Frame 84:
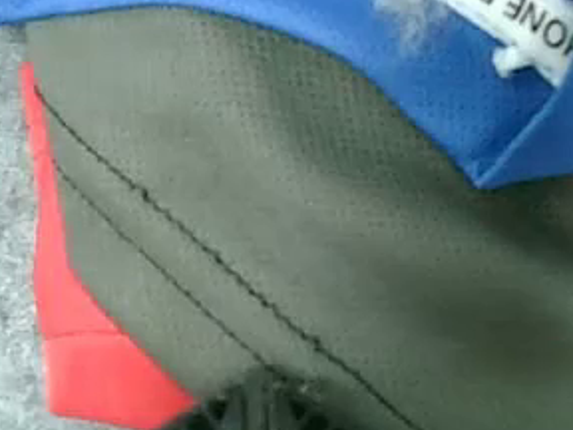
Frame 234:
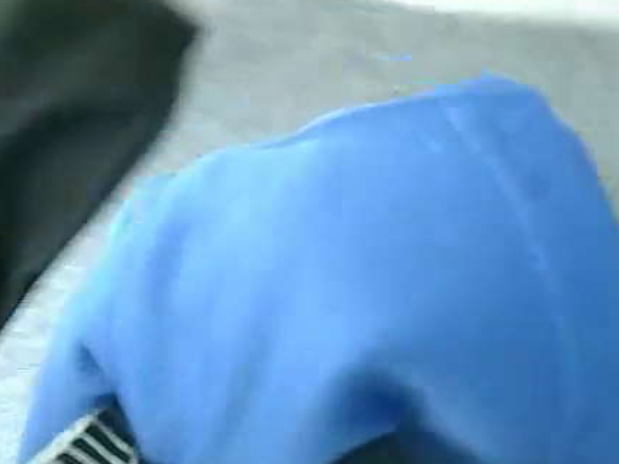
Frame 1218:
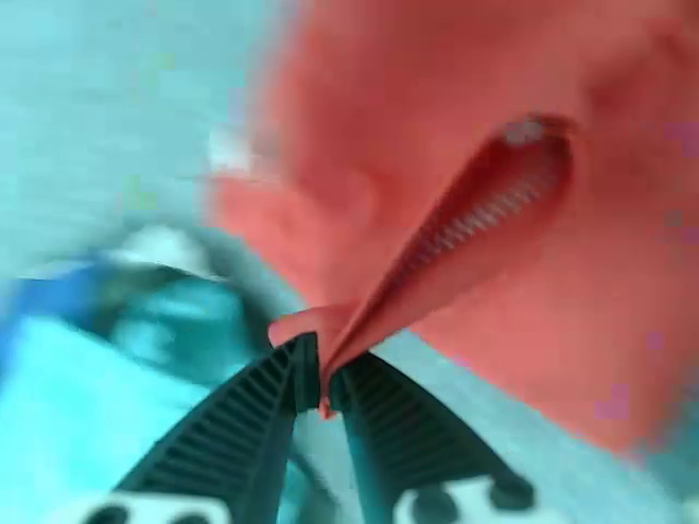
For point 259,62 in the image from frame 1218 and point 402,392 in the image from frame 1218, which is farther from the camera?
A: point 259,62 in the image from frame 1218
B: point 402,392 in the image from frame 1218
A
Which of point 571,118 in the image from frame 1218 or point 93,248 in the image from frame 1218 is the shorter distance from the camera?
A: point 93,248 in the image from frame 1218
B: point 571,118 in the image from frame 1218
B
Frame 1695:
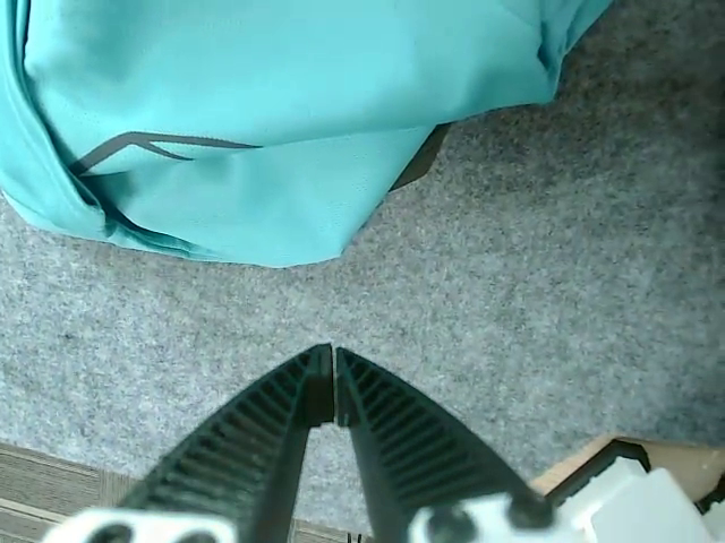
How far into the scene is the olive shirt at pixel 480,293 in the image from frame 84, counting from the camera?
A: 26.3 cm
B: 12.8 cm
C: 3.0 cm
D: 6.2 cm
B
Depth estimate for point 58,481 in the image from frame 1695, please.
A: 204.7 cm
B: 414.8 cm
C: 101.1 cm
C
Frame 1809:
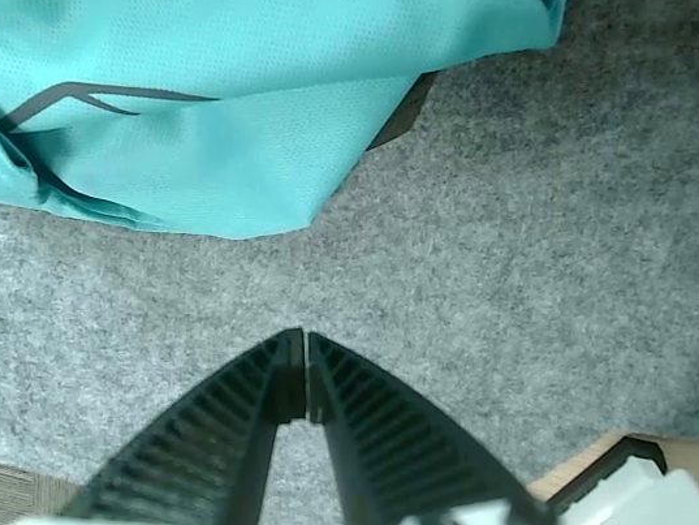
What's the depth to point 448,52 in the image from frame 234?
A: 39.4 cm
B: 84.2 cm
A
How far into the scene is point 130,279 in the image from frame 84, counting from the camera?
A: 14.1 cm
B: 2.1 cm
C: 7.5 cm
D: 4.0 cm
A
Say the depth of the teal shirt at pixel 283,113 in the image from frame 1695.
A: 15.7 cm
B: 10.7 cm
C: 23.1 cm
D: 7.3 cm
A
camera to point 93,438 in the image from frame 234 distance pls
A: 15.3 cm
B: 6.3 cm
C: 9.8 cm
C
